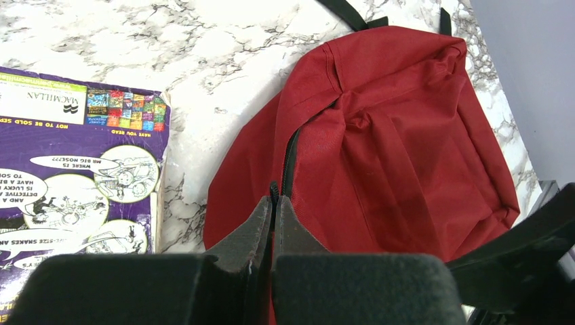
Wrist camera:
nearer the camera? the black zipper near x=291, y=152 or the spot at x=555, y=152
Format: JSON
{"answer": "black zipper near x=291, y=152"}
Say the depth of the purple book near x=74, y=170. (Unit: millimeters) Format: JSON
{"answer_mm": 202}
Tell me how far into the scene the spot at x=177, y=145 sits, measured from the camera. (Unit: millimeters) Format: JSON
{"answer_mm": 262}
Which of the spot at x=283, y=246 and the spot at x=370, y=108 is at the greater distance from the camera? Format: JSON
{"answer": "spot at x=370, y=108"}
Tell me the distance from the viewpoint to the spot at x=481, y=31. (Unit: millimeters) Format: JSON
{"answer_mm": 544}
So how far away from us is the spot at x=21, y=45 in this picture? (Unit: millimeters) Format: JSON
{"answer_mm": 213}
